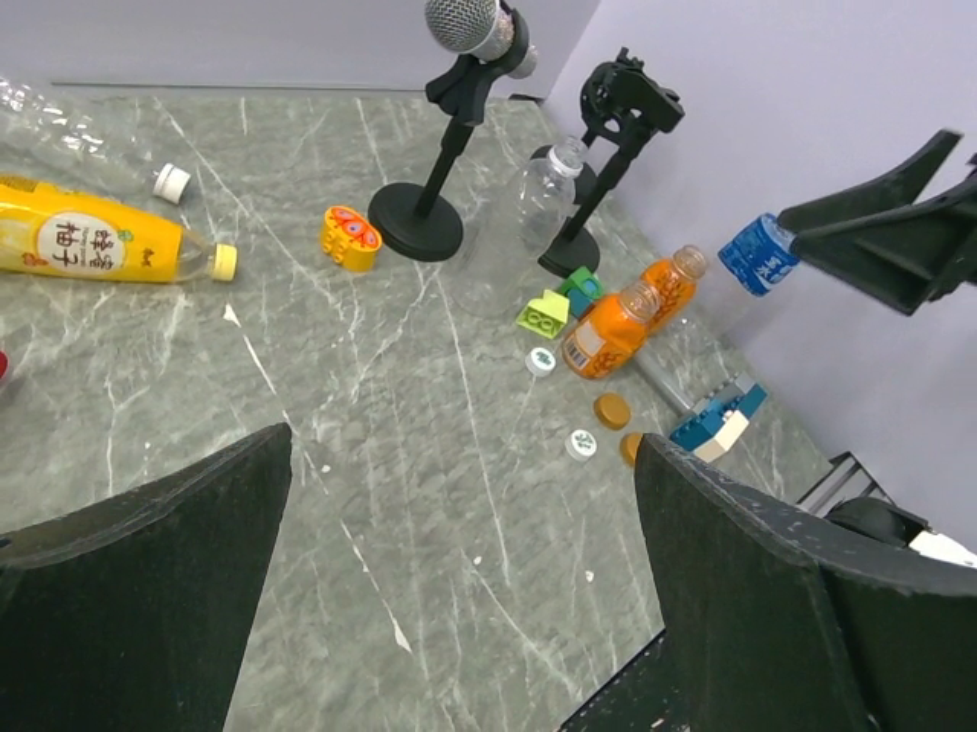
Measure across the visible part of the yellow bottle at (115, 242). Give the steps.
True size ~ 6.2 cm
Edge pixels: (111, 281), (120, 203)
Apparent size = sqrt((120 - 111)**2 + (281 - 203)**2) = 79 px
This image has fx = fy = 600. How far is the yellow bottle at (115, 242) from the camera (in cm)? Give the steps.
Distance from the camera = focal length * true size / apparent size = 600 * 6.2 / 79 = 47.1 cm
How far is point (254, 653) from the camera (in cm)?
38.4
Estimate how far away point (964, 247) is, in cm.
33.9
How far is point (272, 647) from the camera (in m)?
0.390
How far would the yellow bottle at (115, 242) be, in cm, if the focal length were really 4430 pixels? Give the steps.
Distance from the camera = focal length * true size / apparent size = 4430 * 6.2 / 79 = 347.7 cm
